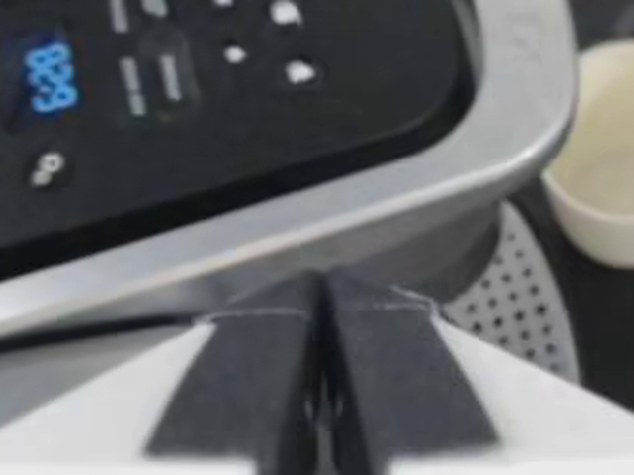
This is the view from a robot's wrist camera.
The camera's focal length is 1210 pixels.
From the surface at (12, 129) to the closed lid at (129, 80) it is 2.9 cm.
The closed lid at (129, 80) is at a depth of 27.2 cm.
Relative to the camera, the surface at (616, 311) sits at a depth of 53.5 cm.
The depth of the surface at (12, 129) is 27.2 cm.
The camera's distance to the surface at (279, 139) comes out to 26.4 cm.
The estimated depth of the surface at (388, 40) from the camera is 27.2 cm.
